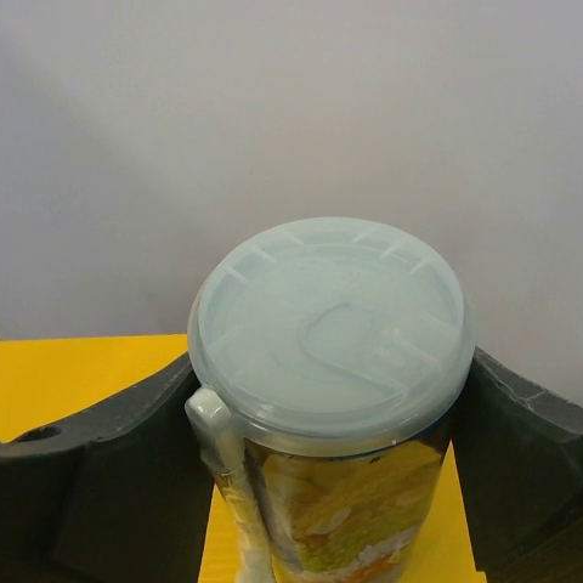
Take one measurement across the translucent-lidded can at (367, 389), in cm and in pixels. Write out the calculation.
Real span ≈ 5.6 cm
Opposite edges: (242, 442), (474, 345)
Span in the image = √((474 − 242)² + (442 − 345)²) = 251 px
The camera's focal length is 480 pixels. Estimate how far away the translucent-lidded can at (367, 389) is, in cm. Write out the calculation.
Distance = focal length × real span / span in the image = 480 × 5.6 / 251 = 10.7 cm
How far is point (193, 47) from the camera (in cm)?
29.8
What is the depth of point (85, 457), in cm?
6.3
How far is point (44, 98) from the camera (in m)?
0.359
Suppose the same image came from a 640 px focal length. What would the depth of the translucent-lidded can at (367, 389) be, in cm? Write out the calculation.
Distance = focal length × real span / span in the image = 640 × 5.6 / 251 = 14.3 cm
